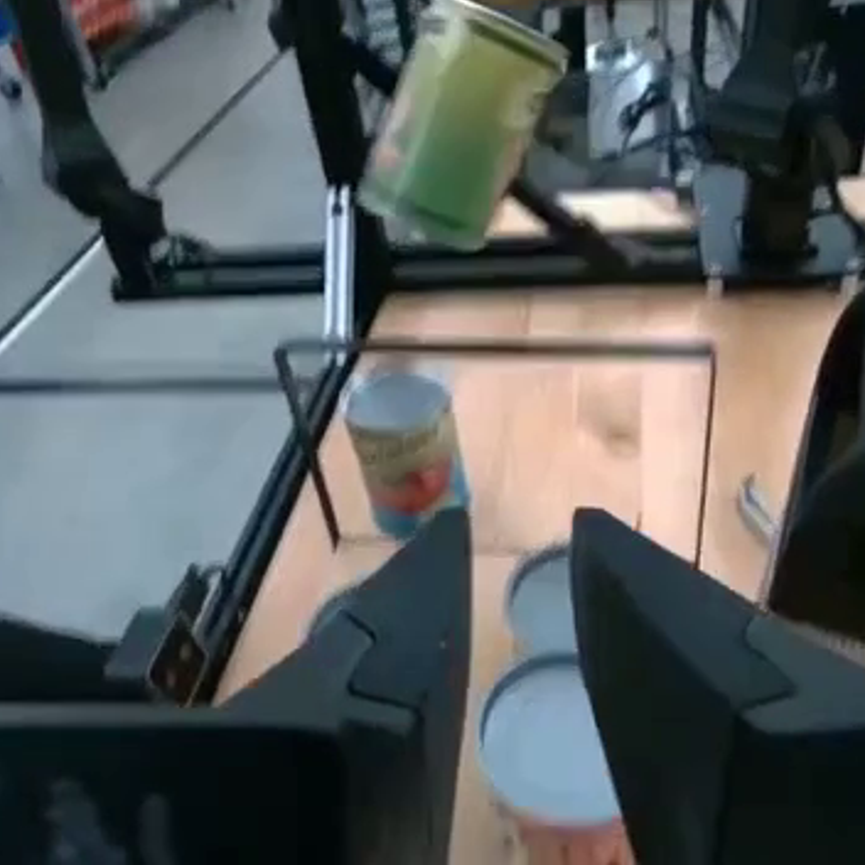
Figure out if the end effector must move up or down in its own image frame to point at the lid at pixel (539, 745). down
Find the left/right offset of the lid at pixel (539, 745) relative to the tips of the gripper. Roughly is fine. Spell it out. right: two centimetres
Tell me the along-axis distance from the gripper's tips to the lid at pixel (539, 745). Roughly is fine. Spell it out. twelve centimetres
